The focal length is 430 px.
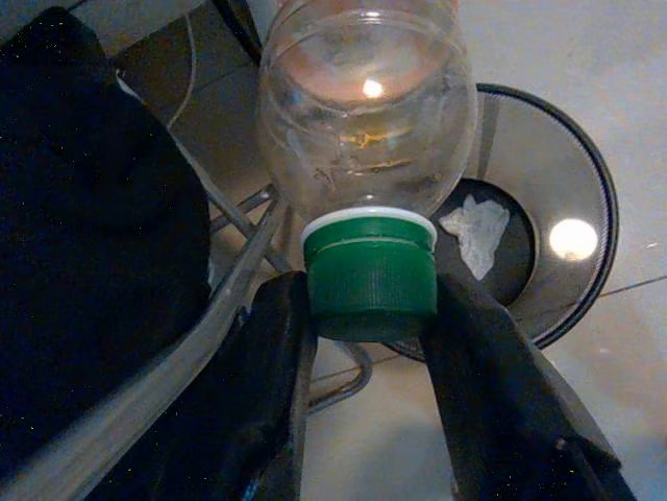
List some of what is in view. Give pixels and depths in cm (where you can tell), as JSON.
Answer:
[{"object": "clear plastic bottle", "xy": [364, 125]}, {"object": "green cap", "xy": [370, 277], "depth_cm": 8.0}]

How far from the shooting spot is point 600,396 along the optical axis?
550 mm

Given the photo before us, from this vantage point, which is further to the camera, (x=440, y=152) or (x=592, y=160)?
(x=592, y=160)

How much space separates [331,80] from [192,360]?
6.76 inches

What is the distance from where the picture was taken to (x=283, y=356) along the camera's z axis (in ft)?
0.220

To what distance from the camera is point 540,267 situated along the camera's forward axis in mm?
557

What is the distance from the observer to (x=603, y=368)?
55.2 cm

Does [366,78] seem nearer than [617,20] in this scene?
Yes

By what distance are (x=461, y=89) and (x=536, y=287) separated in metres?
0.500

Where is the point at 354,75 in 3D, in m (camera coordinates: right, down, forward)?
(0.004, -0.043, 0.102)

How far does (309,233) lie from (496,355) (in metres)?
0.047

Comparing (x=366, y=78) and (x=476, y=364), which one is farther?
(x=366, y=78)

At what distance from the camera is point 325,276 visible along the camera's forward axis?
0.085 meters

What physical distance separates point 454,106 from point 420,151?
0.018 meters

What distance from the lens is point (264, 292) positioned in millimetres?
88

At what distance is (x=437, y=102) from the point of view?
0.347 feet

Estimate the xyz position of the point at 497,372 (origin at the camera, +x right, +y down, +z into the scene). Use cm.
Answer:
(2.4, 1.8, 6.4)

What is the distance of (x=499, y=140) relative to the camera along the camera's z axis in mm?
482
